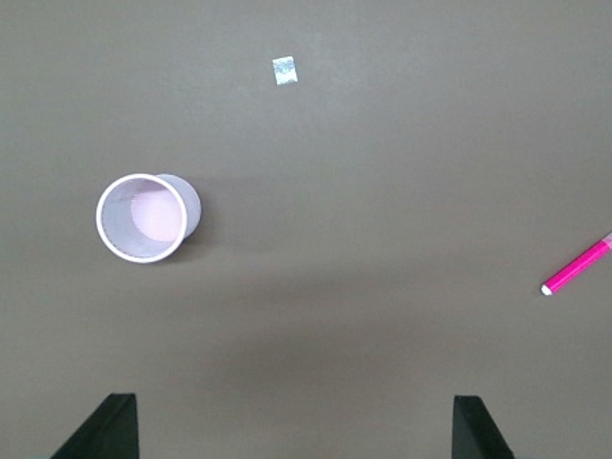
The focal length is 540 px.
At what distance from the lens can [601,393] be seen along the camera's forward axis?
2.218 feet

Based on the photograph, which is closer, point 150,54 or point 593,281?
point 150,54

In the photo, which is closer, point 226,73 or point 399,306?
point 226,73

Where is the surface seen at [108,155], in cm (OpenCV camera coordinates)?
(-23.0, -8.7, 62.8)

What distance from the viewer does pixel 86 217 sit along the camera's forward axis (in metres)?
0.64

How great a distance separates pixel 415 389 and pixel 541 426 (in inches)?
6.83

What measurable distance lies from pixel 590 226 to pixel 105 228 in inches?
22.15

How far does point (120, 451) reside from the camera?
14.5 cm

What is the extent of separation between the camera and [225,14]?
1.983 feet

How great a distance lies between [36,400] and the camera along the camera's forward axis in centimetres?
67.2

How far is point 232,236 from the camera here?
0.64 m

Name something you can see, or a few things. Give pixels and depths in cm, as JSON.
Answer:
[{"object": "pale pink cup", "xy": [144, 218], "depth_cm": 63.0}, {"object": "pink marker", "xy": [585, 261], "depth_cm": 64.1}]

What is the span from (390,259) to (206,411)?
0.968 feet

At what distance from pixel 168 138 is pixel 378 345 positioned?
35.4cm

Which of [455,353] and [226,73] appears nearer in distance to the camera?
[226,73]

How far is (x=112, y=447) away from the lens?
139 mm

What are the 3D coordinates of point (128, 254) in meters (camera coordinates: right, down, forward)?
(-0.180, 0.025, 0.553)

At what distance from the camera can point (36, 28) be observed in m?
0.61
